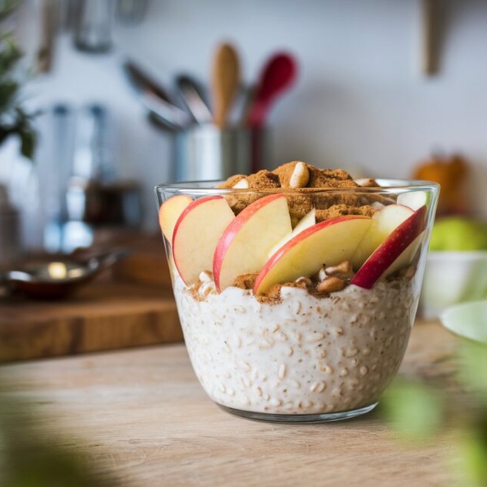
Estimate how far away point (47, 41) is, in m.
1.57
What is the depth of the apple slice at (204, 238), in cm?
46.3
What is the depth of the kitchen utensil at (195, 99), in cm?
168.7
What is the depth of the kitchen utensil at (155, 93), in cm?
164.4
